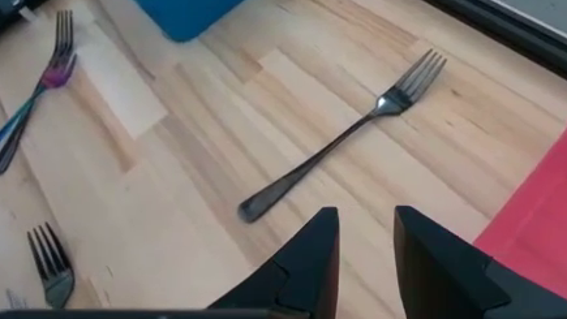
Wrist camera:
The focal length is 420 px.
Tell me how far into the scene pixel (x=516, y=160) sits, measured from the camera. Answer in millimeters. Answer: 289
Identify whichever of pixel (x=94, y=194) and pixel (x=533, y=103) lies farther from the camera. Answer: pixel (x=94, y=194)
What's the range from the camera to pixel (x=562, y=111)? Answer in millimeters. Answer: 296
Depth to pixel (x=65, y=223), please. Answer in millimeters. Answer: 390
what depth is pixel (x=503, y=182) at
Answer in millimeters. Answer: 285
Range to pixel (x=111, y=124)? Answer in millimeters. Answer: 435
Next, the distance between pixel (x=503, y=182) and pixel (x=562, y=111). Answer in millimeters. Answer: 77
